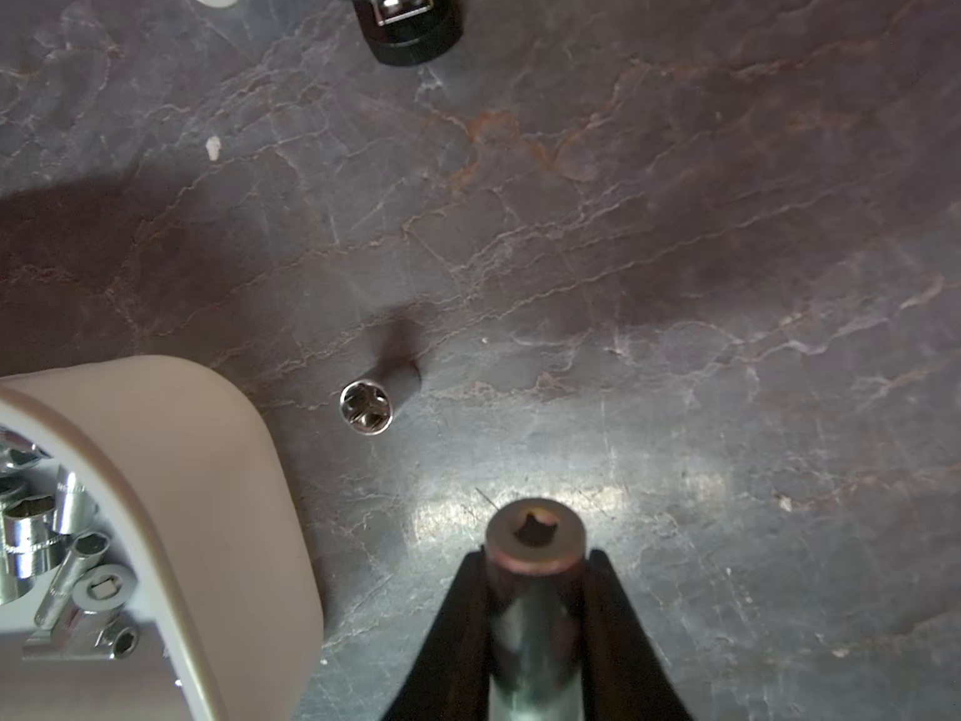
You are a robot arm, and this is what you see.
Prompt: To be placed on the longer silver socket @ (92, 544), does the thin socket @ (375, 396) have to go down or up in the frame?
Response: down

Prompt: To place the thin socket @ (375, 396) at the longer silver socket @ (92, 544), which direction across the image would it travel, left or right?
Response: left

Prompt: Is the thin socket @ (375, 396) narrow enough for a 1.3 inches grip? (Y/N)
Response: Y

